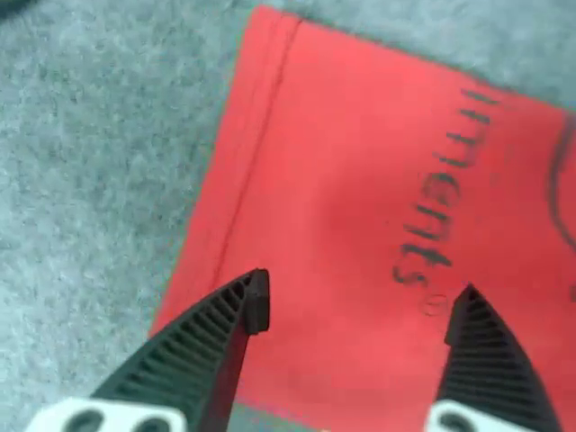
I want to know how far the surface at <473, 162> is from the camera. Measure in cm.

15.0 cm

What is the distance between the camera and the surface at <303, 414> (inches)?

6.6 in

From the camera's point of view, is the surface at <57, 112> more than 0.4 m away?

No

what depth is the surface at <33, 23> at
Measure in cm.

17.1 cm

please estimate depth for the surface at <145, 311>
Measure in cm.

17.5 cm

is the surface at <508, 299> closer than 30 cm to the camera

Yes

